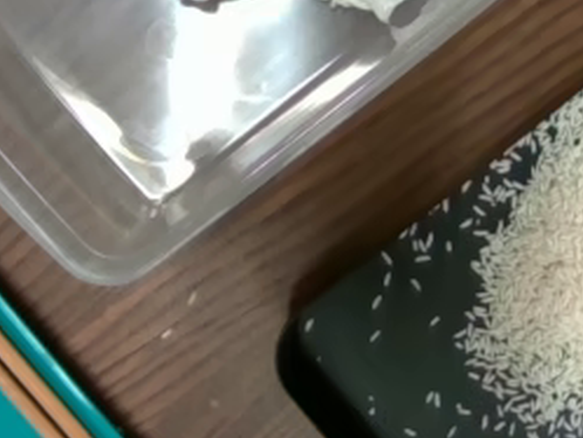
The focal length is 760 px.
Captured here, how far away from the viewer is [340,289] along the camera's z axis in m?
0.35

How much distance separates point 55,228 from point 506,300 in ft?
0.68

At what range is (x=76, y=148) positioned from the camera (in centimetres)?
33.3

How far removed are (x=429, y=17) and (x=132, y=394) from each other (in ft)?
0.70

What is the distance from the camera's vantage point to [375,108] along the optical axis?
338 millimetres

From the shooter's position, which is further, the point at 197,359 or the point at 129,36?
the point at 197,359

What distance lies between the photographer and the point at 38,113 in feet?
1.08

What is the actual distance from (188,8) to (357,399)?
19.3 cm

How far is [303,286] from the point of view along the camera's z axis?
350 millimetres

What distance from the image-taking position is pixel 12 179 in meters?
0.24

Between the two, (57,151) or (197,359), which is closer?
(57,151)

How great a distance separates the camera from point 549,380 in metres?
0.36

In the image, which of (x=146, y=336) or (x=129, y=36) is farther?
(x=146, y=336)

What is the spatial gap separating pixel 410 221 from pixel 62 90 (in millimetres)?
165

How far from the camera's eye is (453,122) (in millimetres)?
340

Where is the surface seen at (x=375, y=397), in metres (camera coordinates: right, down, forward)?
(0.039, 0.082, 0.357)

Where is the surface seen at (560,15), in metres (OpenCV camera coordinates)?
(0.121, -0.092, 0.334)

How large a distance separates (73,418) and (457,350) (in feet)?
0.58

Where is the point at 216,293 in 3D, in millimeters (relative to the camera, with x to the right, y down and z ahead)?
(-34, 34, 349)

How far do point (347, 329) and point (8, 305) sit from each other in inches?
5.91

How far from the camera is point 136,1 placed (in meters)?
0.33
